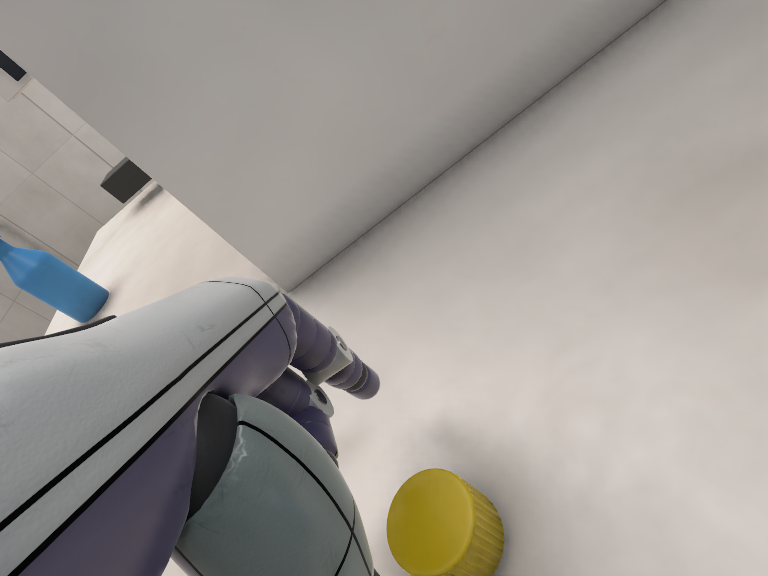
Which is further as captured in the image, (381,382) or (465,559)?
(381,382)

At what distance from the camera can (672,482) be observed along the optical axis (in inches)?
5.98

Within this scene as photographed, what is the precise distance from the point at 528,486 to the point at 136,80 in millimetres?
287

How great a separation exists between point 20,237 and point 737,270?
3.127 metres

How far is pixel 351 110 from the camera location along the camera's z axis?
0.994 ft

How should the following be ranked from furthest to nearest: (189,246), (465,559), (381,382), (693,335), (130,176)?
(130,176) > (189,246) > (381,382) > (693,335) > (465,559)

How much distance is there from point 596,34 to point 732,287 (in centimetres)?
21.9

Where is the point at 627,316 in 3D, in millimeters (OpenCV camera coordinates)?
(102, 12, 195)

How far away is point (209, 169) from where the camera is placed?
11.88 inches

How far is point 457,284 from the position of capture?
0.266m

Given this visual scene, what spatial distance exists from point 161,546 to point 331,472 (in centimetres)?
3.1

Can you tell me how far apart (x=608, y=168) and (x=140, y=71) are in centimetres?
26.4

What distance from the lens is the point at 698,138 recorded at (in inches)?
9.05

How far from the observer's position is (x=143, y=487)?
0.059 meters

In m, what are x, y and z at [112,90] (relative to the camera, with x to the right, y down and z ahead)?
(-0.153, -0.112, 0.264)

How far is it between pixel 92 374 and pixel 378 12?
277 millimetres

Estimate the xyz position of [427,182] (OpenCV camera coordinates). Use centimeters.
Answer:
(3.2, -7.8, 34.6)

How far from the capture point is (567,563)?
6.11 inches

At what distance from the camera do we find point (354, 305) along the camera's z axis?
0.311 meters

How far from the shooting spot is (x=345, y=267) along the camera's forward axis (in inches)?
13.62

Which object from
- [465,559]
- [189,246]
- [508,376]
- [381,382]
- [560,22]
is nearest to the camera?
[465,559]

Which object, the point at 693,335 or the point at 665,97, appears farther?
the point at 665,97

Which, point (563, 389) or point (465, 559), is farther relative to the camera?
point (563, 389)
